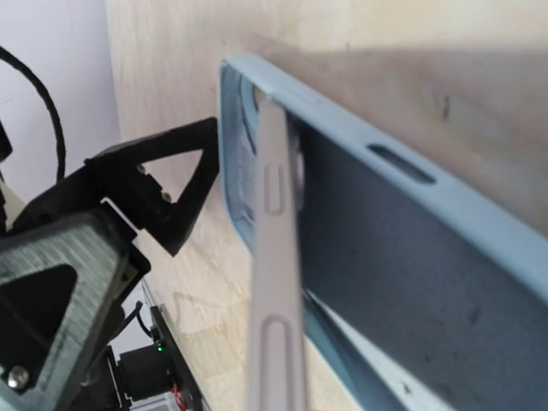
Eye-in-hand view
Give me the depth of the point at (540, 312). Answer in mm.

67 mm.

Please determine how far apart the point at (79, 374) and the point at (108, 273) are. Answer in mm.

43 mm.

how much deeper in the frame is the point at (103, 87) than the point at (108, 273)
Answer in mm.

485 mm.

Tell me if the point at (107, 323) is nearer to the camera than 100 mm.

No.

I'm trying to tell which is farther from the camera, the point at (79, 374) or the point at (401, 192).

The point at (79, 374).

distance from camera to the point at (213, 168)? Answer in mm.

200 mm.

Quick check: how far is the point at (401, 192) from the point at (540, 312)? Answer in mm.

40 mm.

